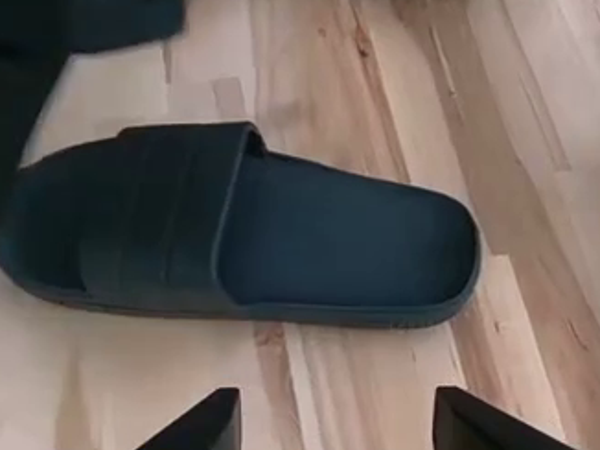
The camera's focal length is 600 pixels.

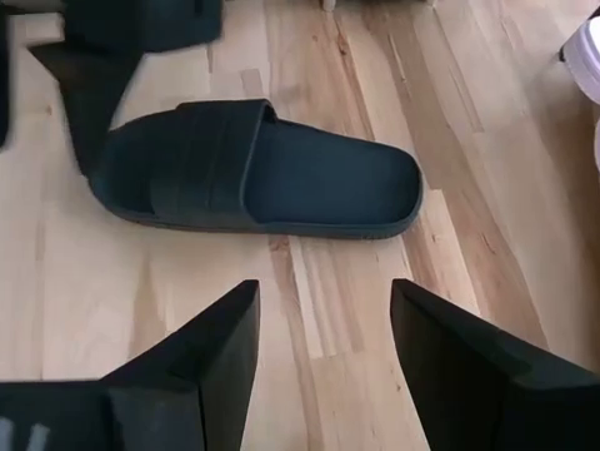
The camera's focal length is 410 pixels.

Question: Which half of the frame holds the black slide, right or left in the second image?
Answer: left

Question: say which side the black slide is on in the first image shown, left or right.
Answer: left

